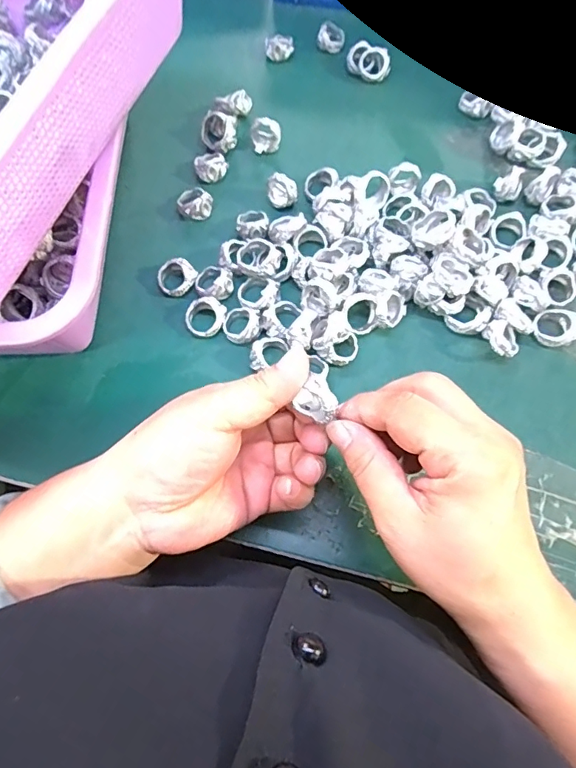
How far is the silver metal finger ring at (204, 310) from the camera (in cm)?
33.4
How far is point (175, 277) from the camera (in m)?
0.337
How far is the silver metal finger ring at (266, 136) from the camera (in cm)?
38.9
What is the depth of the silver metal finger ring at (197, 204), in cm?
37.0
